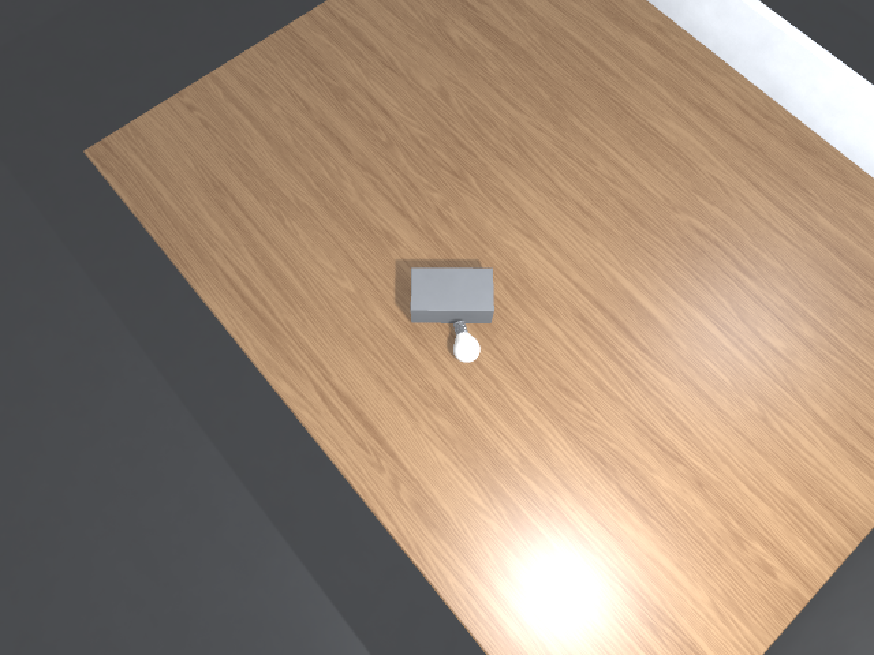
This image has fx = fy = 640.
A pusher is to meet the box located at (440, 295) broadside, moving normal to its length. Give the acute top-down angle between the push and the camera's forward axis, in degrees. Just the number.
0
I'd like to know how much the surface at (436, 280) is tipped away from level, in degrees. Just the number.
0
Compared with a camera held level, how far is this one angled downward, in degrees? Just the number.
70
